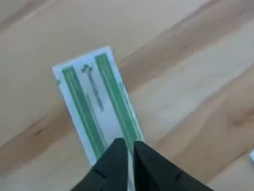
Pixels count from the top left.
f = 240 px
Prompt: Is the green-striped packet at pixel (97,100) positioned less than 0.8 in from the arm's fingertips? Yes or no?
Response: no

